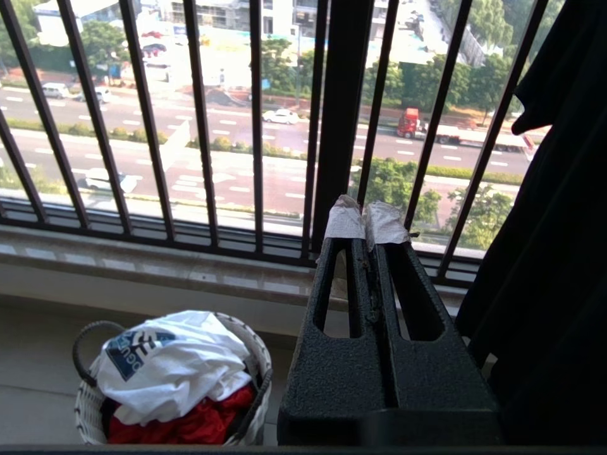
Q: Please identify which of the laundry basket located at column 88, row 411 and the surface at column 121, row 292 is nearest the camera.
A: laundry basket located at column 88, row 411
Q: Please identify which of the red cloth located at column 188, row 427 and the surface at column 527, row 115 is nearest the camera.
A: surface at column 527, row 115
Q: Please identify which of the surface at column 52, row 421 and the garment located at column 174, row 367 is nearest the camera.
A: garment located at column 174, row 367
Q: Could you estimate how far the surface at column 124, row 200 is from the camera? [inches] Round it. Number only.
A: 45
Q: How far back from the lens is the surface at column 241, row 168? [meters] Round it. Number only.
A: 1.05
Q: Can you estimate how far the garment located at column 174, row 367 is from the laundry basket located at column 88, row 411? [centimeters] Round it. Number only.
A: 22
